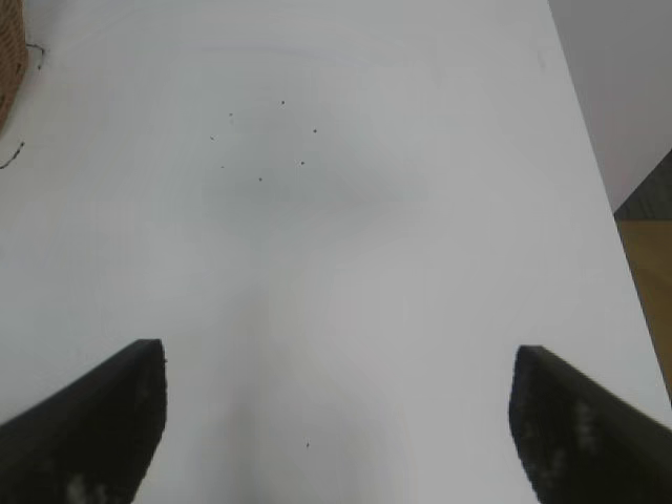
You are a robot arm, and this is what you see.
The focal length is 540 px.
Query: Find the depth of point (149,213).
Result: About 41.7 cm.
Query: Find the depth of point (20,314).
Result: About 37.3 cm.
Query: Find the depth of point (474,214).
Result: About 42.0 cm.
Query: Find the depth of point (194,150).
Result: About 45.0 cm.
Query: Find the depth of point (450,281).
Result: About 39.0 cm.
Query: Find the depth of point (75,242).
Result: About 40.3 cm.
